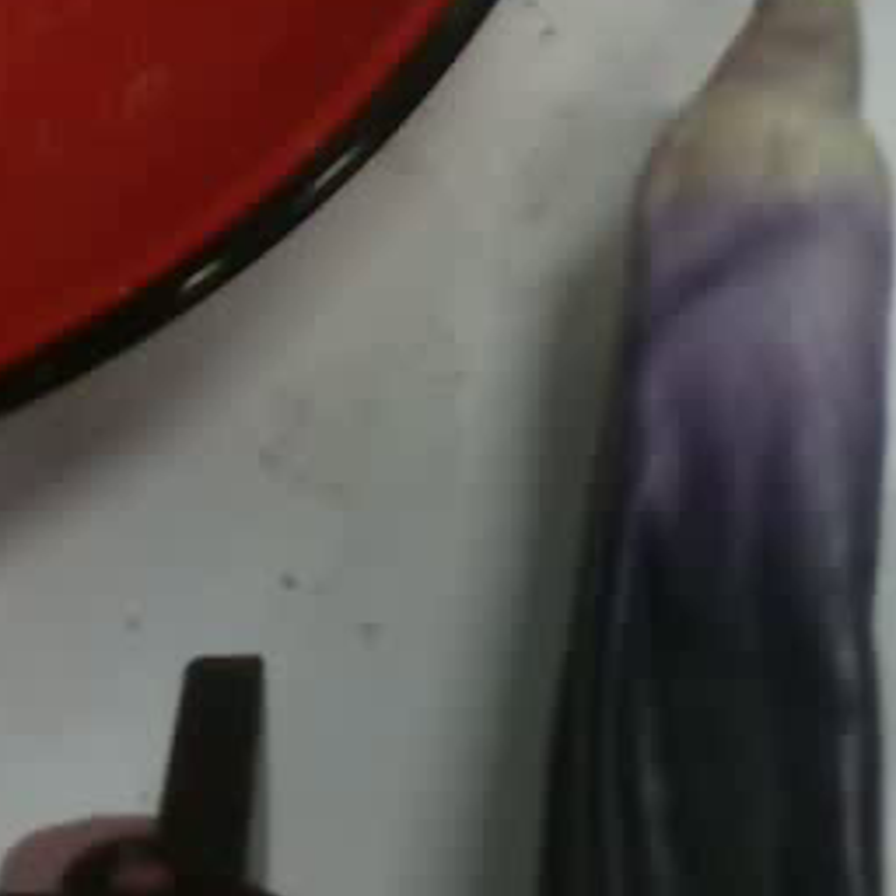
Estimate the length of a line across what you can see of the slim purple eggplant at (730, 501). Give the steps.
Real size ≈ 2.9 cm
Endpoints: (595, 501), (878, 502)
Size in pixels = sqrt((878 - 595)^2 + (502 - 501)^2) = 283 px
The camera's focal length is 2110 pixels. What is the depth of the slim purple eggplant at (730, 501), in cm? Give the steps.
Depth = focal length * real size / size in pixels = 2110 * 2.9 / 283 = 21.6 cm
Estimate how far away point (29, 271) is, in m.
0.246
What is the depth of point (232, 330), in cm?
25.0
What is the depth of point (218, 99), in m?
0.252
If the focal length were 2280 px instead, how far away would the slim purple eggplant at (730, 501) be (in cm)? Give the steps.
Depth = focal length * real size / size in pixels = 2280 * 2.9 / 283 = 23.4 cm
